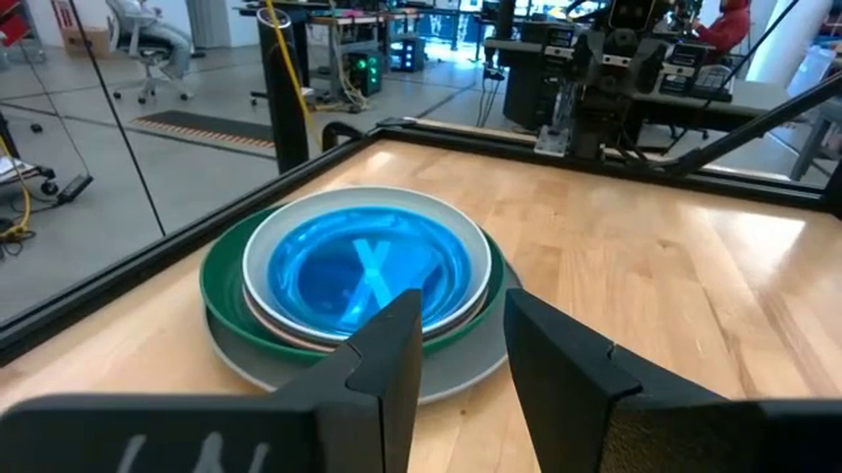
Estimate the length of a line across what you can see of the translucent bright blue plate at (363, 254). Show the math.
Physical size ≈ 16.1 cm
Edges: (269, 281), (469, 257)
Size in pixels = √((469 − 269)² + (281 − 257)²) = 201 px
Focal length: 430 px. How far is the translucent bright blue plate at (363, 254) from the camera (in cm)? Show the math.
Depth = focal length × physical size / size in pixels = 430 × 16.1 / 201 = 34.4 cm
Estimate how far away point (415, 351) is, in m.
0.085
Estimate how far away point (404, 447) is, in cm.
7.9
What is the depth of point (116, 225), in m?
2.219
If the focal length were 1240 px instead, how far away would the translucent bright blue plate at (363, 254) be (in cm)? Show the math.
Depth = focal length × physical size / size in pixels = 1240 × 16.1 / 201 = 99.3 cm
